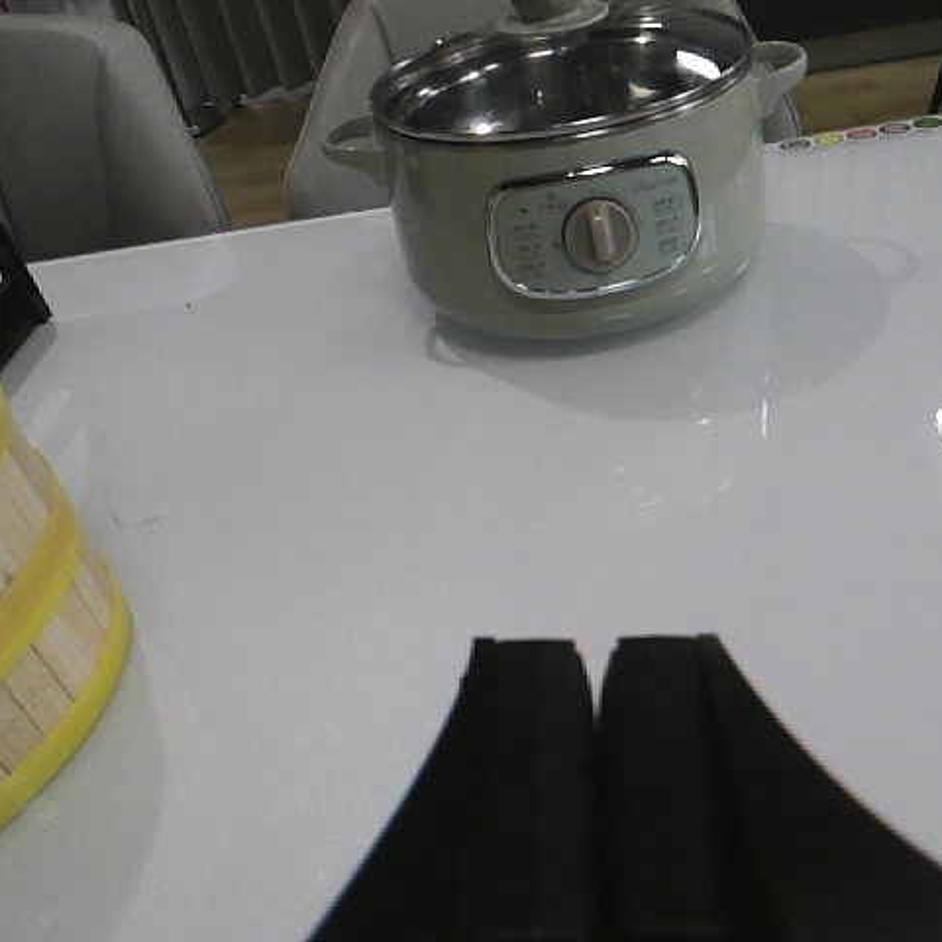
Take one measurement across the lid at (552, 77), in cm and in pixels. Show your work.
Actual span ≈ 23.1 cm
Endpoints: (374, 112), (750, 40)
Apparent span = √((750 - 374)² + (112 - 40)²) = 383 px
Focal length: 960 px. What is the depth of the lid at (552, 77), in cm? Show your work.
Depth = focal length × actual span / apparent span = 960 × 23.1 / 383 = 57.9 cm
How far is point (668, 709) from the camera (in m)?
0.100
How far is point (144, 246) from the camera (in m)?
0.840
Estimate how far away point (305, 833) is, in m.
0.360
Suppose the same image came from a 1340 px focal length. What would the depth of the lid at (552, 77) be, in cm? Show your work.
Depth = focal length × actual span / apparent span = 1340 × 23.1 / 383 = 80.8 cm
